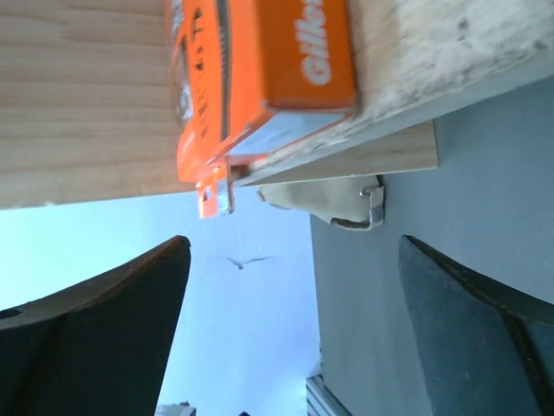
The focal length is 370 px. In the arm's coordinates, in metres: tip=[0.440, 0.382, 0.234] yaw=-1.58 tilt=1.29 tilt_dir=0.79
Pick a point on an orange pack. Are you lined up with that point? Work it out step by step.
Orange pack: at (258, 31)
Where the gripper would land if it went straight down: right of the picture
Error right in the picture: about 0.054 m, ignoring height (the point only appears left of the landing spot because of the viewpoint)
Error up in the picture: about 0.064 m
Picture right, in the arm's axes = (cos(yaw), sin(yaw)) = (cos(-1.58), sin(-1.58)) = (-0.009, -1.000)
Picture up, in the arm's axes = (-sin(yaw), cos(yaw)) = (1.000, -0.009)
Move = error right * picture right + error up * picture up = 0.054 * (-0.009, -1.000) + 0.064 * (1.000, -0.009) = (0.064, -0.055) m
Goal = tip + move = (0.440, 0.382) + (0.064, -0.055) = (0.504, 0.327) m
Distance to move = sqrt(0.064^2 + (-0.055)^2) = 0.084 m
Lined up (within 0.02 m)? 0.084 >= 0.02, so no
